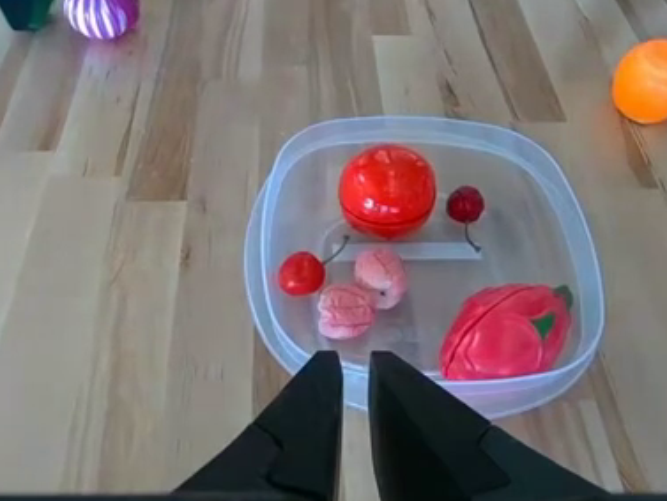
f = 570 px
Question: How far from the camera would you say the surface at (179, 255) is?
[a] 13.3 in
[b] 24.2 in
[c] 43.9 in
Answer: [a] 13.3 in

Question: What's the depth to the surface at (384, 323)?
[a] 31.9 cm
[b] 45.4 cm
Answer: [a] 31.9 cm

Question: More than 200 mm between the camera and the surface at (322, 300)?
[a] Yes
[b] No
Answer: [a] Yes

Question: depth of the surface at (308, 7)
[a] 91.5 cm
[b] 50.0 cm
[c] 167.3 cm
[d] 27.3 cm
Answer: [b] 50.0 cm

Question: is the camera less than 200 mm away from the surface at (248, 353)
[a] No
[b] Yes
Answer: [a] No

